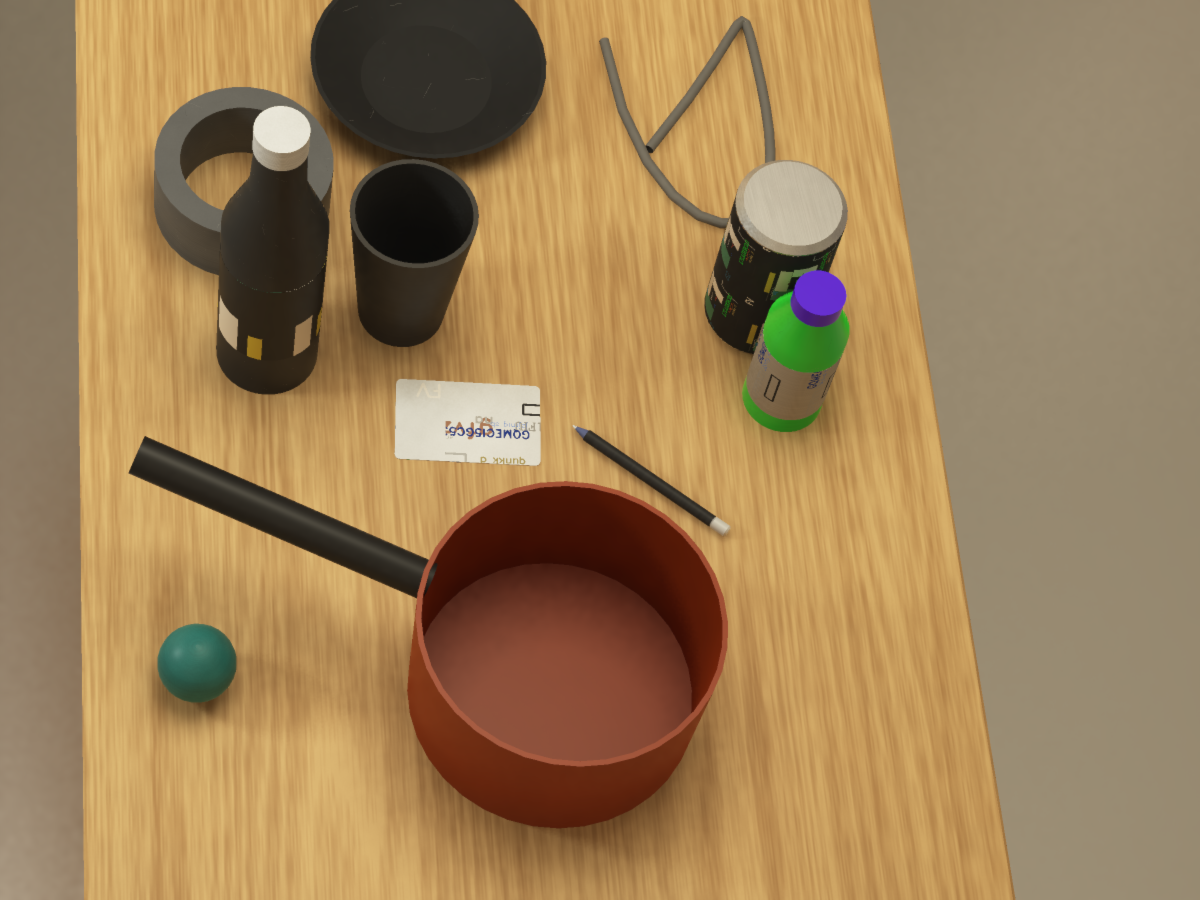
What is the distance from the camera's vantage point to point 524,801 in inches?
64.73

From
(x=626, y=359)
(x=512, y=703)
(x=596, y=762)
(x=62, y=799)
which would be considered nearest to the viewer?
(x=596, y=762)

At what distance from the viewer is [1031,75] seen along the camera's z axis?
276.8 cm

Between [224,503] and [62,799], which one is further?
[62,799]

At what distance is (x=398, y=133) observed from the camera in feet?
6.14

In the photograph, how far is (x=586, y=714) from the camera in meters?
1.71

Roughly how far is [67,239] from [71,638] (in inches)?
14.59

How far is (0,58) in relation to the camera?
262.9cm

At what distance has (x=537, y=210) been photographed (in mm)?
1869

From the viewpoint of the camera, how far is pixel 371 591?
173.0 cm

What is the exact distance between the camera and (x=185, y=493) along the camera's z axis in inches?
63.78

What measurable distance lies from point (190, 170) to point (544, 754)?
434 mm

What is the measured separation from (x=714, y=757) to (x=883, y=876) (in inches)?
4.54

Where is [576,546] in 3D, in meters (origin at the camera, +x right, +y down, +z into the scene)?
(-0.013, 0.055, 1.730)

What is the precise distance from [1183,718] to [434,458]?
3.043 feet

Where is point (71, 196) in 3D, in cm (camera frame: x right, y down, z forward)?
(-44.9, -21.6, 257.2)

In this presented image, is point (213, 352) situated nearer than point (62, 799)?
Yes

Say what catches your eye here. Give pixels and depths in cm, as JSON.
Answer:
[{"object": "bottle", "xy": [272, 262], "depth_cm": 165.8}, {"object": "pot", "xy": [527, 635], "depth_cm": 172.5}]
